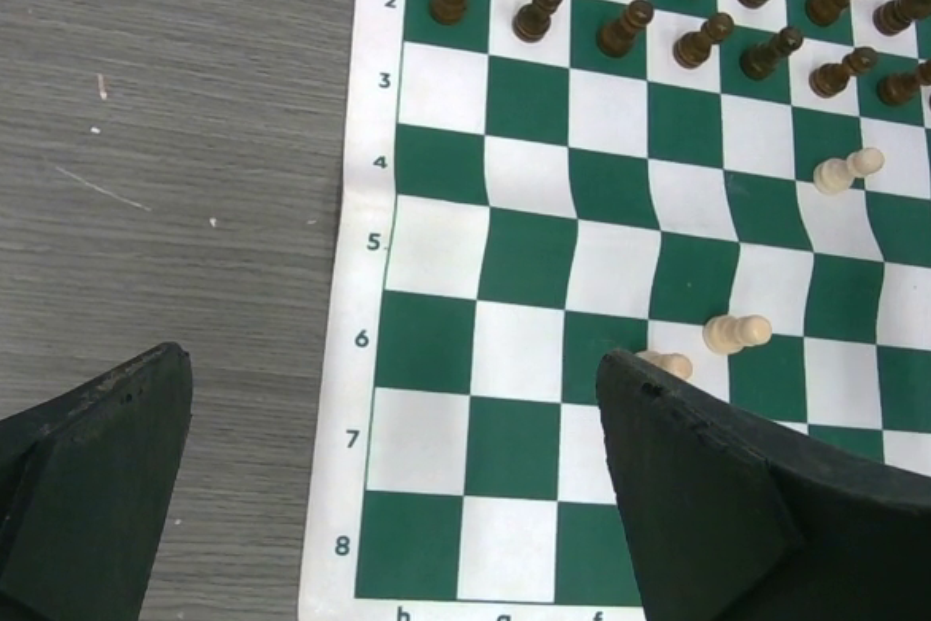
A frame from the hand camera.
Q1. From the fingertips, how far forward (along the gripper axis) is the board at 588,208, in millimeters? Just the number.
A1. 120

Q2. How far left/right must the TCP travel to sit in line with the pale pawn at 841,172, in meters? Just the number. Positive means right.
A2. 0.199

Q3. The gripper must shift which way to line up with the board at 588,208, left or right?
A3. right

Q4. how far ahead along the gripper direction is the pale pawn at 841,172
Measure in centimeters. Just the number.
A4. 15.2

